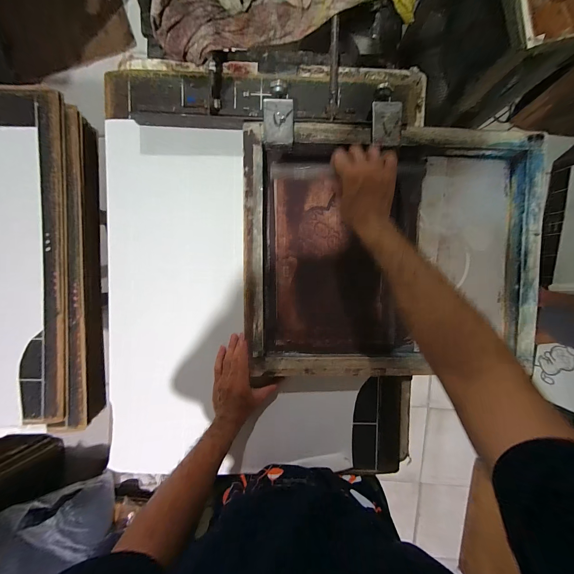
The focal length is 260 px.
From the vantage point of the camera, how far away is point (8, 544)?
92.7 cm

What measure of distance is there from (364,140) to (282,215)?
201mm

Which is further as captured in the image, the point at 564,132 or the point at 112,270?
the point at 564,132

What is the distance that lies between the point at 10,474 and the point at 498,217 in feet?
6.478

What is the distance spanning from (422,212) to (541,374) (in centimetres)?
128.7

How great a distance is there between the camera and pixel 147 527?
0.978 ft

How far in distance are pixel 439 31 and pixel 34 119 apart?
5.012 feet

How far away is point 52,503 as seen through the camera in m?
1.027

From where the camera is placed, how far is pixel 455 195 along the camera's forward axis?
51.7 cm

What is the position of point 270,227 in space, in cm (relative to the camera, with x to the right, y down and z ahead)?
(-3.3, -11.8, 51.1)

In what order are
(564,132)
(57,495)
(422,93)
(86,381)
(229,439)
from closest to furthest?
(229,439)
(422,93)
(86,381)
(57,495)
(564,132)

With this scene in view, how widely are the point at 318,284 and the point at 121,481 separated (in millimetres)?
1387

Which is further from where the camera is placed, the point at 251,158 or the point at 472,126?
the point at 472,126

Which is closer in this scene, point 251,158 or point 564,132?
point 251,158

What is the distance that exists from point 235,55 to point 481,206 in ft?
1.948

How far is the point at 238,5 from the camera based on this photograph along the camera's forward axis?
439 mm

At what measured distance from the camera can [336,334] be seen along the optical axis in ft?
1.716

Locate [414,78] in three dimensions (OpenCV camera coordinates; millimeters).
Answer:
(249, -406, 502)

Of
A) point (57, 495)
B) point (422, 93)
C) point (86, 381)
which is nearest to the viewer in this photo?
point (422, 93)

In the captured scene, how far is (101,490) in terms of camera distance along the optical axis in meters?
1.088

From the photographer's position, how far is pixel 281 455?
610 millimetres

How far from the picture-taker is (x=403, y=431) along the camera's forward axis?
0.543 m

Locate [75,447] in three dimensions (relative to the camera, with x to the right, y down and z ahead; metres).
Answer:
(-1.099, 0.833, 1.339)
